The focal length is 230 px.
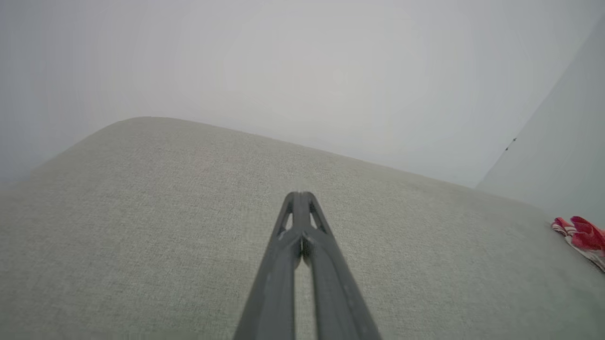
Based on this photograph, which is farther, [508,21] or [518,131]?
[518,131]

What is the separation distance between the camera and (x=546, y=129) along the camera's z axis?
68.9cm

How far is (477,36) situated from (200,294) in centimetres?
76.2

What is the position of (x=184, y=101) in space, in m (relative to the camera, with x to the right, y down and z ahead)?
(-0.301, -0.159, 0.590)

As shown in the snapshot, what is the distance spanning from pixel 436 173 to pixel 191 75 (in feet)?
2.57

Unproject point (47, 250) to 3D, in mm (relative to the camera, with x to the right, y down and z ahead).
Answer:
(-217, 75, 183)

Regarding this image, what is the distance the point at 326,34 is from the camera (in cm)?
53.6

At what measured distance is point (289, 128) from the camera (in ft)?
2.12

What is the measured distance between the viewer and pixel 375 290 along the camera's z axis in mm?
225

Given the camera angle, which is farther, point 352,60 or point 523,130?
point 523,130

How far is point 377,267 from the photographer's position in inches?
9.70

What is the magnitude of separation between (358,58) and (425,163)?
1.325ft

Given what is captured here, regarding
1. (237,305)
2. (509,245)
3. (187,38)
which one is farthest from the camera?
(187,38)

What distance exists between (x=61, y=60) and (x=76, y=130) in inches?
7.22

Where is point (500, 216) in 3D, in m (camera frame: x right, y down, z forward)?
(0.343, 0.093, 0.387)

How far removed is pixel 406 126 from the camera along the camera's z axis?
2.192ft

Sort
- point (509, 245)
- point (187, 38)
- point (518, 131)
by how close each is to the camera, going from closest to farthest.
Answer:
point (509, 245), point (187, 38), point (518, 131)

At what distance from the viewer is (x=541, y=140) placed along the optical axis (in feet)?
2.22

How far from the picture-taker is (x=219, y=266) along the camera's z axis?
20.9cm

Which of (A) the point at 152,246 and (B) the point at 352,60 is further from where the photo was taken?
(B) the point at 352,60

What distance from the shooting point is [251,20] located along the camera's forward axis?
0.51 m

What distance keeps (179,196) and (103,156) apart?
0.14 metres

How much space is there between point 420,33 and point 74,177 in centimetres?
70.2
